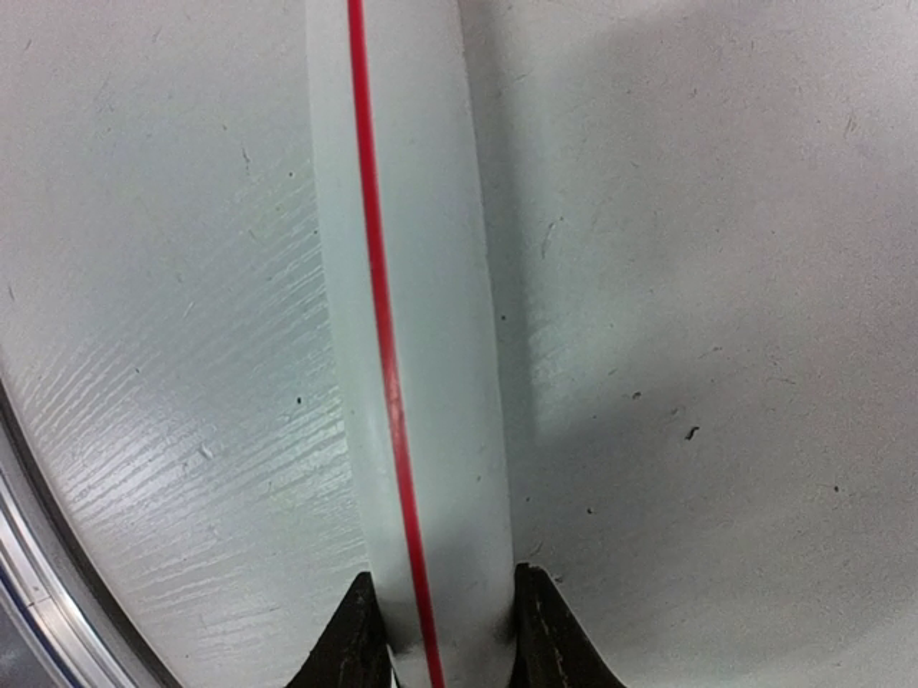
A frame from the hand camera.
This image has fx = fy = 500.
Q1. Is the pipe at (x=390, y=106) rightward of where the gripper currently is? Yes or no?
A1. No

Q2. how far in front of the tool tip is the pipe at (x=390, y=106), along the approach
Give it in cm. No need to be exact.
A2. 2 cm along the approach axis.

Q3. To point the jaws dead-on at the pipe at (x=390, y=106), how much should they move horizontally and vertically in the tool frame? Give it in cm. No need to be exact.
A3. The gripper should go 1 cm left and 9 cm up.

